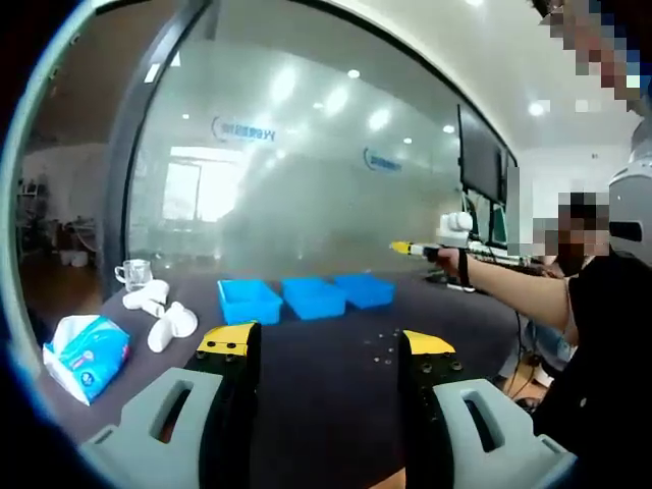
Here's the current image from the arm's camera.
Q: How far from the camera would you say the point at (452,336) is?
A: 35.7 cm
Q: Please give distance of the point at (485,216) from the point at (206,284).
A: 159.4 cm
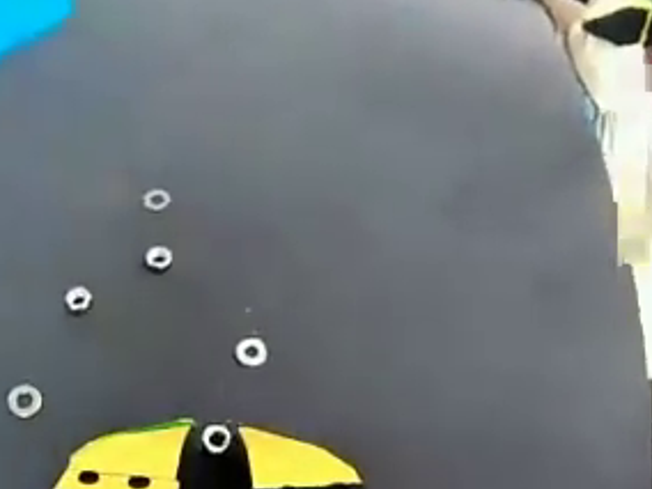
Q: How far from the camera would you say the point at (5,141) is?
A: 16.8 cm
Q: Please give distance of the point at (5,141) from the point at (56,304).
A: 8.7 cm
